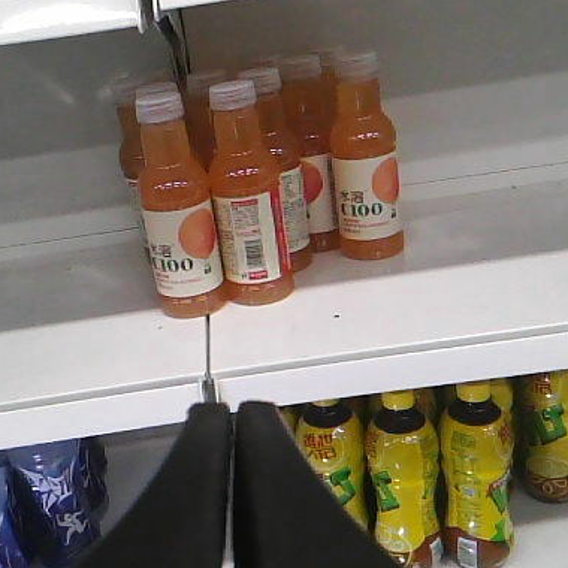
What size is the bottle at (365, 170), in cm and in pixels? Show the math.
Real span ≈ 19.6 cm
Edges: (356, 54), (372, 259)
Span in the image = √((372 − 356)² + (259 − 54)²) = 206 px
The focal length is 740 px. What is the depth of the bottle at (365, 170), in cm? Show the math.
Distance from the camera = focal length × real span ÷ span in the image = 740 × 19.6 ÷ 206 = 70.4 cm
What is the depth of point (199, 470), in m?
0.093
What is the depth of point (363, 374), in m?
0.570
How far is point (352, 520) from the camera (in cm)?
8.3
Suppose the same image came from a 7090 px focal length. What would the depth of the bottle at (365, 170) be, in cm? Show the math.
Distance from the camera = focal length × real span ÷ span in the image = 7090 × 19.6 ÷ 206 = 674.6 cm
